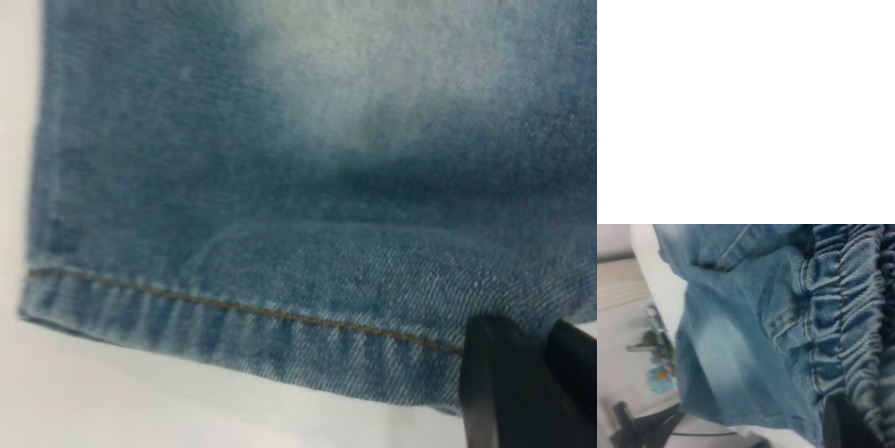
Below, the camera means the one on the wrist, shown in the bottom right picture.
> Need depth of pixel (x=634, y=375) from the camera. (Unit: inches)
About 101.2 in.
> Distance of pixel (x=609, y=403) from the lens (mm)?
About 2514 mm.
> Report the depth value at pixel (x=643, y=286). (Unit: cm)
About 95.3 cm.
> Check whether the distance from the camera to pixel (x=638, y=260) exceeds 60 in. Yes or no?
No.
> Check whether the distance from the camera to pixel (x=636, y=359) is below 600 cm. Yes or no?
Yes.
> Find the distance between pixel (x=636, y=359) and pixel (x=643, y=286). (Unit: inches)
About 69.6 in.
